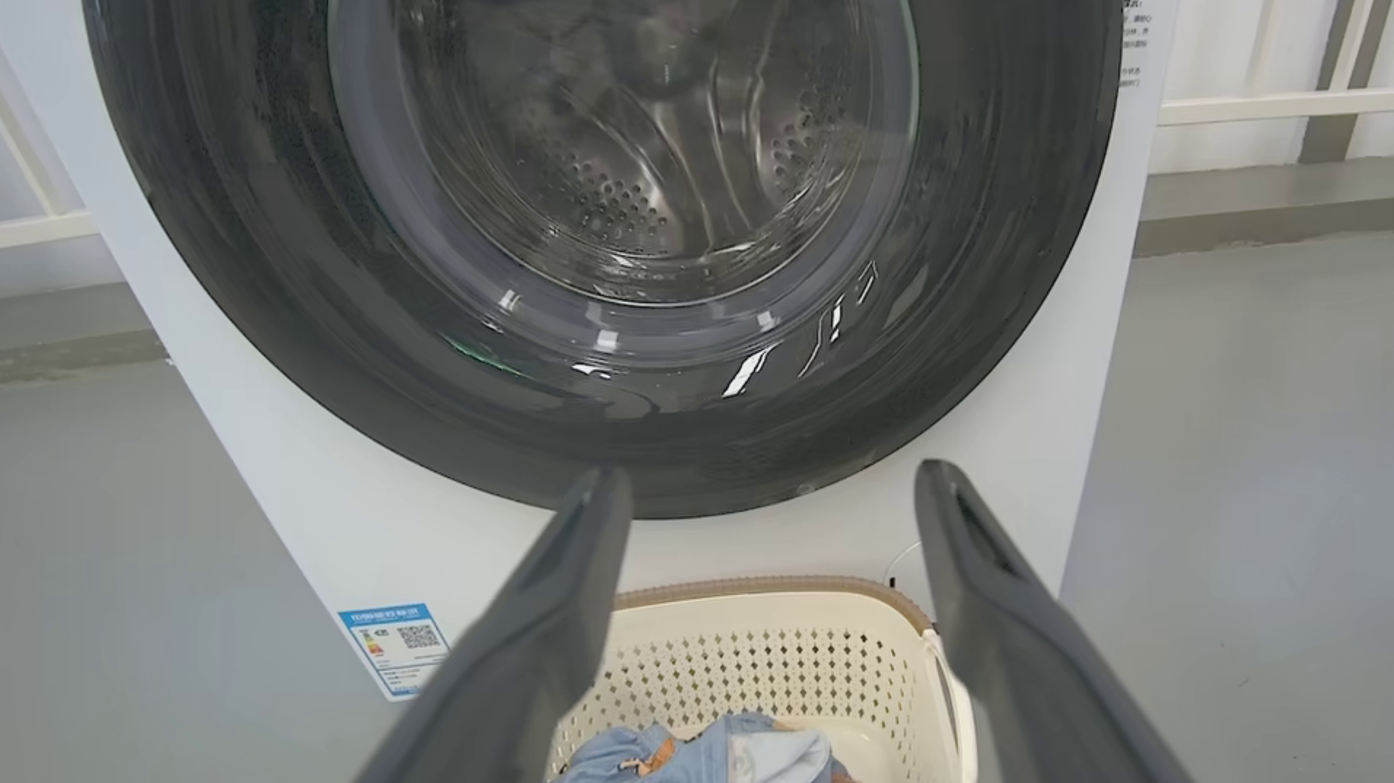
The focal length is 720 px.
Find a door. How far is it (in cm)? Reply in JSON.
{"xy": [1028, 217], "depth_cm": 38.1}
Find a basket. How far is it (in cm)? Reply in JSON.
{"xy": [767, 667], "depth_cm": 55.2}
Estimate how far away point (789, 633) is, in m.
0.538
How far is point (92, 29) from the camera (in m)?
0.287
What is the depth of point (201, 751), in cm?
57.0
